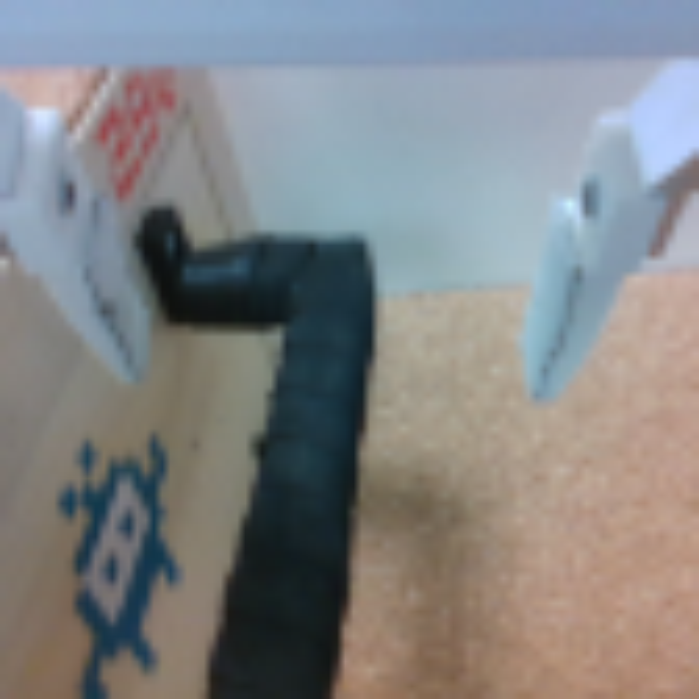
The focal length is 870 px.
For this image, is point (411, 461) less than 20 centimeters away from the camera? No
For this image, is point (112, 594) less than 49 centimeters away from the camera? Yes
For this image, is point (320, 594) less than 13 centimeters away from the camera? No
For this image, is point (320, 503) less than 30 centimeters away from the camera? Yes
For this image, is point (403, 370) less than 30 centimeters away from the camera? No
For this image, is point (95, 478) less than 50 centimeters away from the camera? Yes
